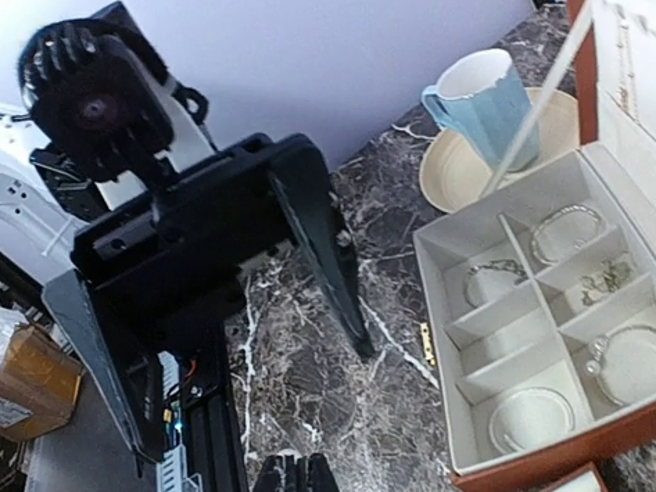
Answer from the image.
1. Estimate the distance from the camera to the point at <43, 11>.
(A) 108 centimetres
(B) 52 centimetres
(B) 52 centimetres
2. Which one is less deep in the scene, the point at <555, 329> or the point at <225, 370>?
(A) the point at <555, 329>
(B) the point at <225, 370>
(A) the point at <555, 329>
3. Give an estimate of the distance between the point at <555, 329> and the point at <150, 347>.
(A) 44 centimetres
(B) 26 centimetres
(B) 26 centimetres
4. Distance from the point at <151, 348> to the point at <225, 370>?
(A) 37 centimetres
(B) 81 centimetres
(A) 37 centimetres
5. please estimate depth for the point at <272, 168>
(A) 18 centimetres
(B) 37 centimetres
(A) 18 centimetres
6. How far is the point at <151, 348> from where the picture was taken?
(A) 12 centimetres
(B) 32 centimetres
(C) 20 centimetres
(C) 20 centimetres
